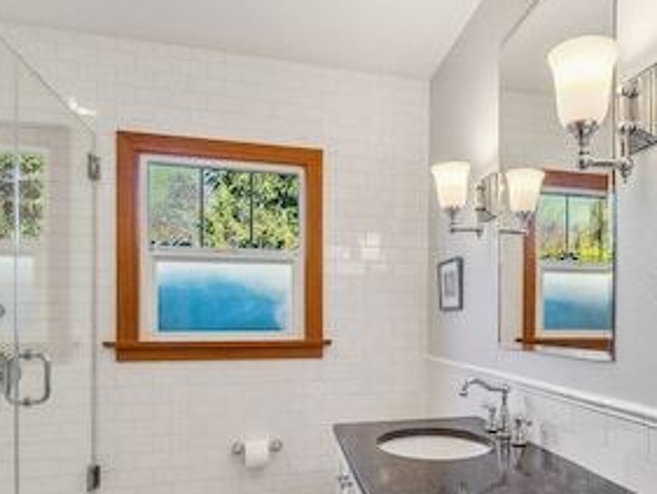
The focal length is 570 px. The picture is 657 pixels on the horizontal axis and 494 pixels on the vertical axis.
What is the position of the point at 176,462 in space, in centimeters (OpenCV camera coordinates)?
(-65, 97, 256)

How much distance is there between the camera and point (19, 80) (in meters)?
2.51

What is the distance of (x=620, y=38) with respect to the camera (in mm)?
1354

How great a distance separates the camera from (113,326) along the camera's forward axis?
262cm

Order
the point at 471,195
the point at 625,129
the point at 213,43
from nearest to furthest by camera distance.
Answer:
the point at 625,129
the point at 471,195
the point at 213,43

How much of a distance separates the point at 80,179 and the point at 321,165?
100 centimetres

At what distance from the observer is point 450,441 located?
6.17 ft

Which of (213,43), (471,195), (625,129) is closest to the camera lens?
(625,129)

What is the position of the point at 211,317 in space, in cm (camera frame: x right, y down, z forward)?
(-50, 35, 273)

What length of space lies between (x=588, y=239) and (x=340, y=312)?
1.47 meters

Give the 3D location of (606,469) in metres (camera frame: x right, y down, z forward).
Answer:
(0.69, 0.55, 1.25)

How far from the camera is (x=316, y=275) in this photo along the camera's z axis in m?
2.73

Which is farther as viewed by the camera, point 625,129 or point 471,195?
point 471,195

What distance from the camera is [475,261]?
7.21 feet

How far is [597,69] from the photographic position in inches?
49.4

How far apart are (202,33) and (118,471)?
1.88 m

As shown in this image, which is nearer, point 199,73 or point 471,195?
point 471,195

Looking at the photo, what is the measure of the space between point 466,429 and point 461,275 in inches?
27.3

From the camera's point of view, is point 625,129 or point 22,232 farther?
point 22,232

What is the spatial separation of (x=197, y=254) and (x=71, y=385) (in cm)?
75

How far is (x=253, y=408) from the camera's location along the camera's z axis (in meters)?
2.63

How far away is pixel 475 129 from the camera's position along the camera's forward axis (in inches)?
89.8

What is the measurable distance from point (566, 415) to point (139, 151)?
210cm
